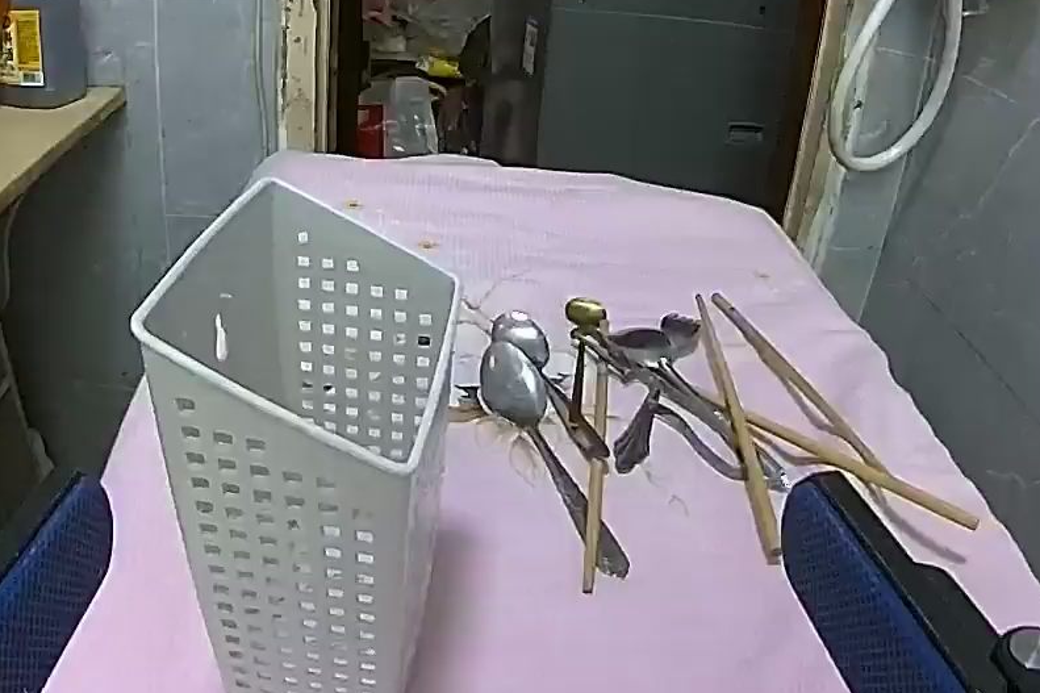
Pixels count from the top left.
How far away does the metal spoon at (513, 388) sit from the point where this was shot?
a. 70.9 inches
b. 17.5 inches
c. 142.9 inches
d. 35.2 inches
b.
